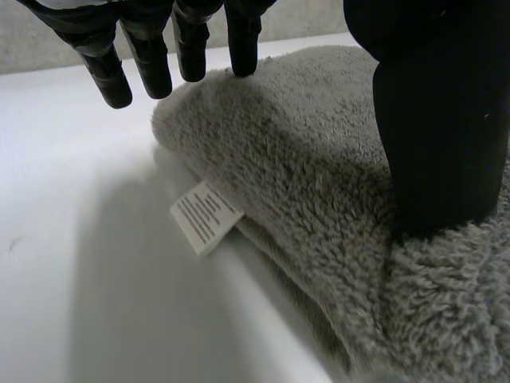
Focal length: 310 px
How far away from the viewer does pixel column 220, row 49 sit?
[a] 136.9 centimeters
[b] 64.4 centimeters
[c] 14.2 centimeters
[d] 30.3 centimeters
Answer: [b]
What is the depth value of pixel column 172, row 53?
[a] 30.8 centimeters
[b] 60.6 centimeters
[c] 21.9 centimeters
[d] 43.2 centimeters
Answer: [b]
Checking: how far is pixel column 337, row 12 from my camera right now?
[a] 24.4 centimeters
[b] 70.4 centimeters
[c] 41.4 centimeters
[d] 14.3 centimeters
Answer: [b]
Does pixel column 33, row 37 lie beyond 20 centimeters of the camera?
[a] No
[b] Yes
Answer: [b]
